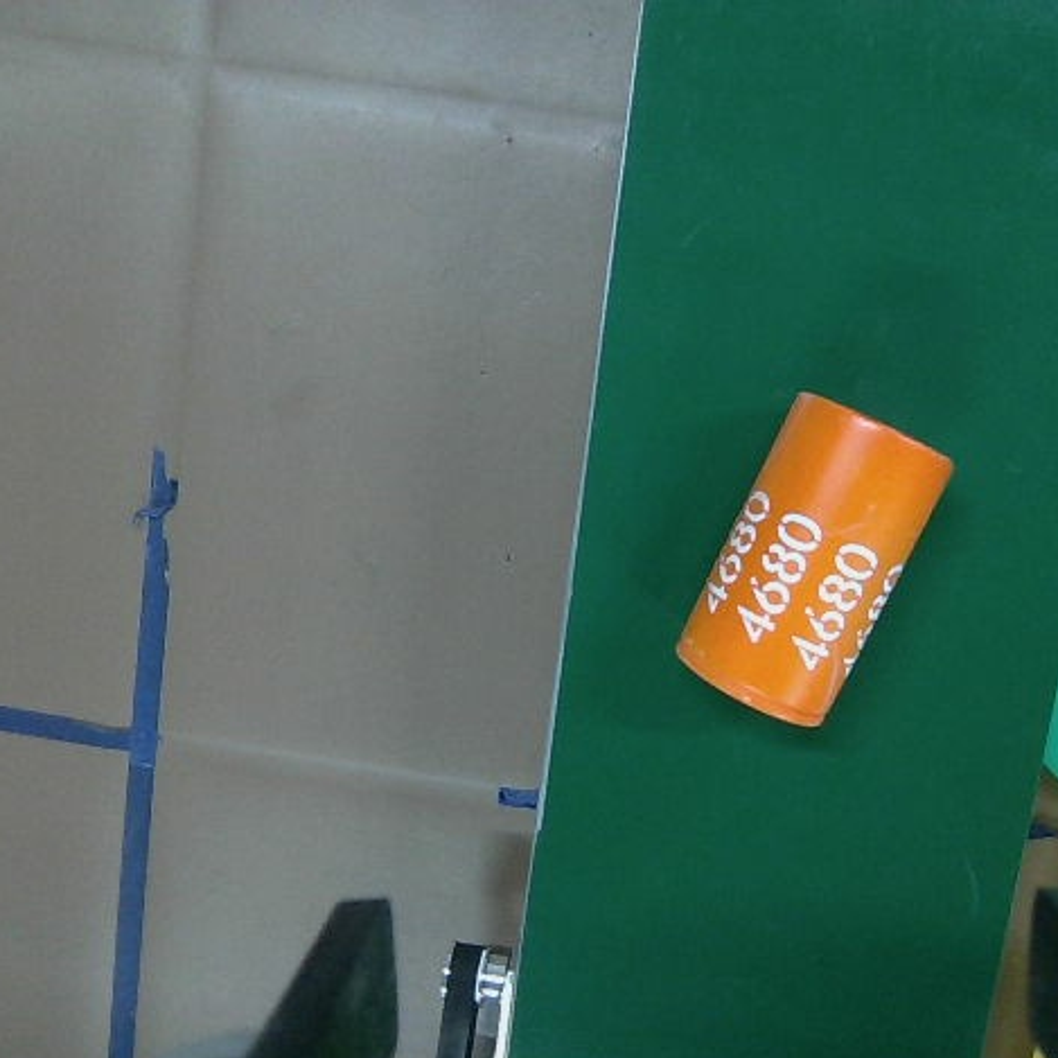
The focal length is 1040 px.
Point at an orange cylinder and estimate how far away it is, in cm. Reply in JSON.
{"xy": [847, 490], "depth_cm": 27.1}
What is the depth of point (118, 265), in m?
0.374
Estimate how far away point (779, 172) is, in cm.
28.7
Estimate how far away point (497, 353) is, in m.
0.373
